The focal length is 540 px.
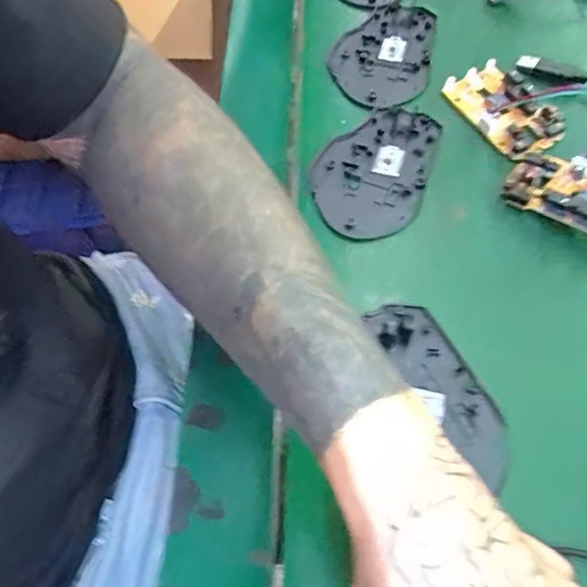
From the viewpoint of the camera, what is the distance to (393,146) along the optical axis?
360mm

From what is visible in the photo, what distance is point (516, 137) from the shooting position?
1.182 feet

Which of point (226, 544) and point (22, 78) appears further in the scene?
point (226, 544)

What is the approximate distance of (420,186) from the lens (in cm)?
34.6

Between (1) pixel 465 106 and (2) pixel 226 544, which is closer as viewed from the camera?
(2) pixel 226 544

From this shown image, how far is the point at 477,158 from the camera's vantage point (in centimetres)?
35.8

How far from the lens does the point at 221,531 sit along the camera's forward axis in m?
0.25

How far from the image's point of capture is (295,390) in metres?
0.20

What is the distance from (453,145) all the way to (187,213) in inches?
8.54

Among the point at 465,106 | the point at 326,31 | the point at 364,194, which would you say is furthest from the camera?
the point at 326,31

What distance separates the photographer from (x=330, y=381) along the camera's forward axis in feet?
0.62

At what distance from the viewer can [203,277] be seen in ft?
0.72

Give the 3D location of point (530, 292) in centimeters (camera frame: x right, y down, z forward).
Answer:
(14.4, 0.0, 33.2)

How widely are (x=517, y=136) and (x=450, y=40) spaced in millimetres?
182

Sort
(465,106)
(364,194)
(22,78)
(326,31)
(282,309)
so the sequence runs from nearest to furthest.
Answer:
(282,309), (22,78), (364,194), (465,106), (326,31)

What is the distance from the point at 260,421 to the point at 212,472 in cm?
3.6

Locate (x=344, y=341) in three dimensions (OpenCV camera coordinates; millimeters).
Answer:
(19, 18, 197)

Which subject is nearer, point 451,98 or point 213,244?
point 213,244

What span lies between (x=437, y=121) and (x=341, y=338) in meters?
0.23

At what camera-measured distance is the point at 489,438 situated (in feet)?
0.89

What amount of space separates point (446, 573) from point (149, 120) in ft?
0.68

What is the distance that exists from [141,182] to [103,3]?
0.09 metres

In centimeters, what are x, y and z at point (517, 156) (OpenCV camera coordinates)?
(14.5, -8.9, 35.7)
